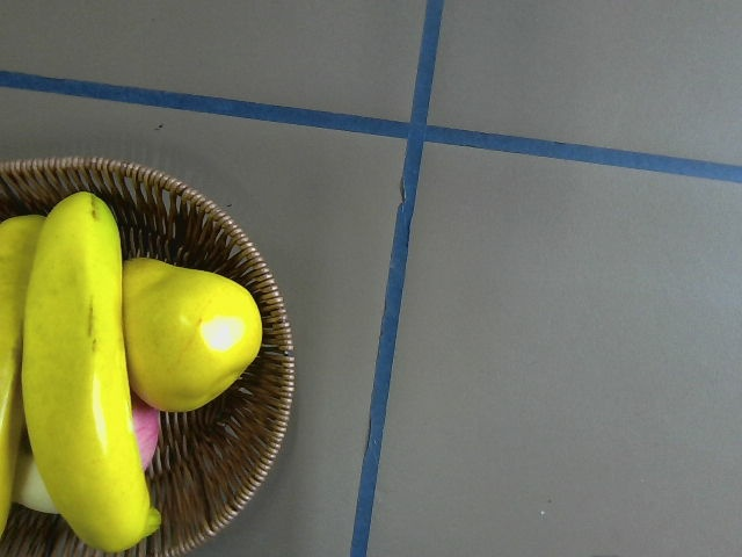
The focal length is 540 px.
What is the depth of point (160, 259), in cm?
32.8
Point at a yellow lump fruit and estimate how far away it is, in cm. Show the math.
Pixel: (187, 332)
Endpoints: (193, 269), (193, 410)
Span in the image = 410 − 269 = 141 px
Actual span ≈ 7.2 cm
Distance = focal length × actual span / span in the image = 540 × 7.2 / 141 = 27.6 cm
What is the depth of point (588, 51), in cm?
32.9
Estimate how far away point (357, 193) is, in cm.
33.3
